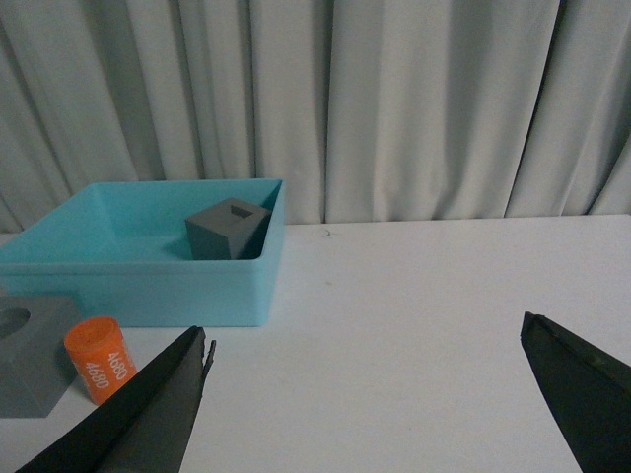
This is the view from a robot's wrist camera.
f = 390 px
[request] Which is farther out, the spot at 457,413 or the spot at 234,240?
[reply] The spot at 234,240.
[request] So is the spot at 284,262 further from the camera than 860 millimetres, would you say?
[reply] No.
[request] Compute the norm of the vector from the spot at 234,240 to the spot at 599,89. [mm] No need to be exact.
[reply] 566 millimetres.
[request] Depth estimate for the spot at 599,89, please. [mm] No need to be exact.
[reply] 564 millimetres.
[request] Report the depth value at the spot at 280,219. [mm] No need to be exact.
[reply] 591 millimetres.
